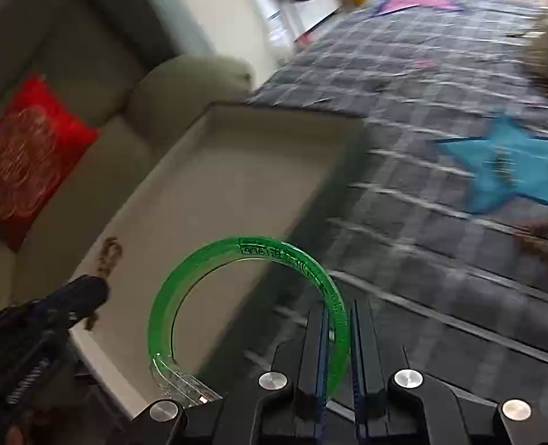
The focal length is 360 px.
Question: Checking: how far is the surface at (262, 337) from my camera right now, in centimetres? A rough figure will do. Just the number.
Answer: 24

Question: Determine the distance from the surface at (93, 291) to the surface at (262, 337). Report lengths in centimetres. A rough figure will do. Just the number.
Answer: 12

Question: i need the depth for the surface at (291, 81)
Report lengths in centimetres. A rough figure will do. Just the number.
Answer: 43

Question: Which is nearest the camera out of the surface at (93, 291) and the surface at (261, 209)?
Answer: surface at (93, 291)

